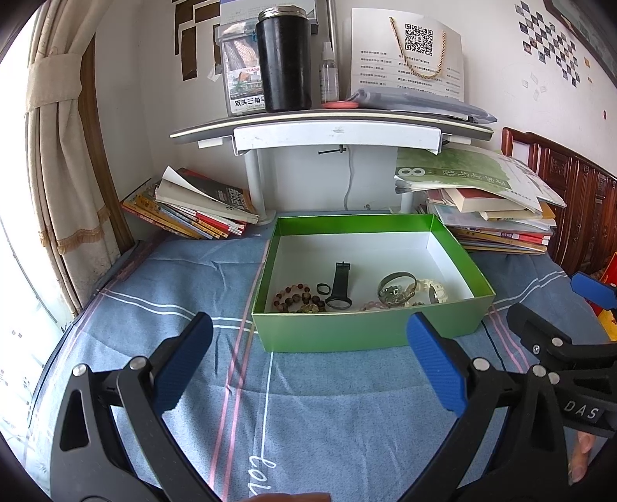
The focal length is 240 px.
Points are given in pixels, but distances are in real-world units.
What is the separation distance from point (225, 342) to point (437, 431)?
0.267 m

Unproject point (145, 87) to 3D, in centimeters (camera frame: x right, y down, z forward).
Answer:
(-42.9, -42.3, 40.4)

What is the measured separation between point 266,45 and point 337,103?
13.2 centimetres

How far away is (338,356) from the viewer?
0.257 meters

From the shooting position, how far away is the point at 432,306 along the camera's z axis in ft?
0.705

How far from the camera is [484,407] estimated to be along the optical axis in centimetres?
4.3

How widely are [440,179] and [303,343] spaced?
28.9 cm

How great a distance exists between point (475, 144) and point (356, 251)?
46.2cm

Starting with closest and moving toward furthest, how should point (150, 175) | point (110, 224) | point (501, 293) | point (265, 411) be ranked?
point (265, 411) → point (501, 293) → point (110, 224) → point (150, 175)

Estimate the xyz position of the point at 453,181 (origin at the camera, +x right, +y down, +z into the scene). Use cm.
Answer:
(20.7, -9.8, 28.7)

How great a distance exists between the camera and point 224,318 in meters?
0.310

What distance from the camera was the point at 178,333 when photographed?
278mm

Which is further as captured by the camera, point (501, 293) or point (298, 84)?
point (501, 293)

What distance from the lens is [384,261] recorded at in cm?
39.2

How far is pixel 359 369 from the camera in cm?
24.1

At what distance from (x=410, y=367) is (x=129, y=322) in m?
0.410

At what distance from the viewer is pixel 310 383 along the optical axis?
0.231 metres

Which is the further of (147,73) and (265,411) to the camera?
(147,73)

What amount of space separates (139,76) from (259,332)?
68.0 cm

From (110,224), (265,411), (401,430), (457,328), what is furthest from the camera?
(110,224)

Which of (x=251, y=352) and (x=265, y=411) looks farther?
(x=251, y=352)

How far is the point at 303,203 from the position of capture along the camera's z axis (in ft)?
1.972

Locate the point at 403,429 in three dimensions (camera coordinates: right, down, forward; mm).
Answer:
(93, 177, 174)
